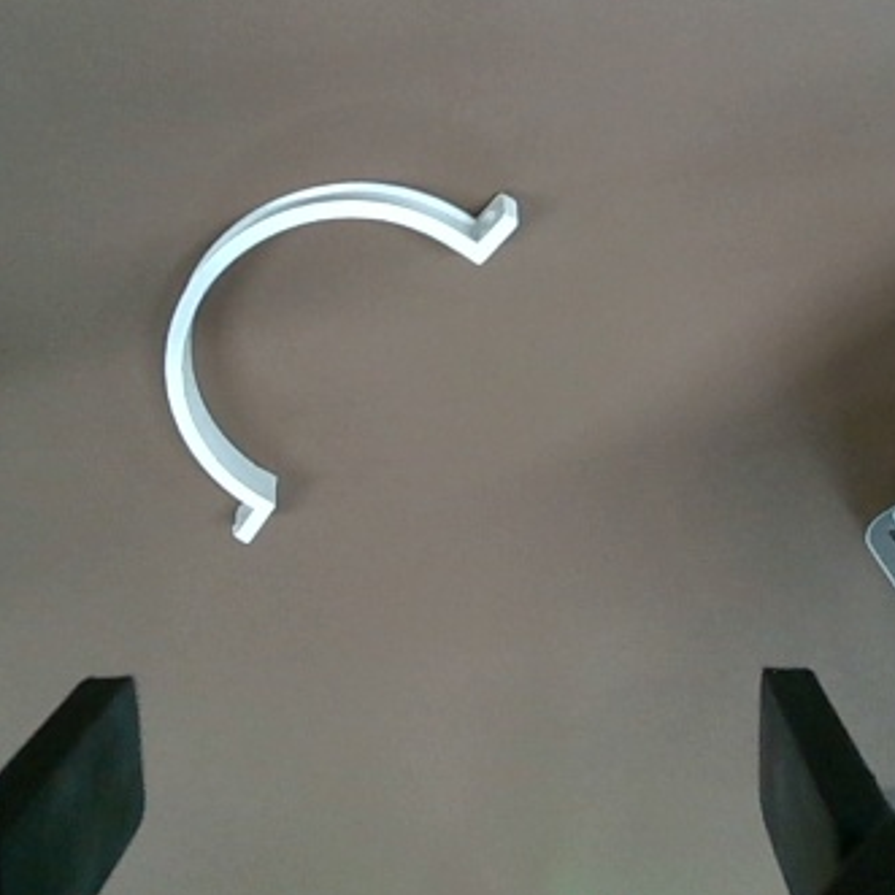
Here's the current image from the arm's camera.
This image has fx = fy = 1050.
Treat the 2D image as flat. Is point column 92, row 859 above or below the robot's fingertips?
Point column 92, row 859 appears below the robot's fingertips in the 2D image.

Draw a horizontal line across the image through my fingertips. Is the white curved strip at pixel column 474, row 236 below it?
No.

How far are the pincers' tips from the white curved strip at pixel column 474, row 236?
About 285 millimeters from the white curved strip at pixel column 474, row 236.

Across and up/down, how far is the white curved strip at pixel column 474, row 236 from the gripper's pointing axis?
The alignment correction needed for the white curved strip at pixel column 474, row 236 in the gripper frame is 10 millimeters to the left and 63 millimeters up.

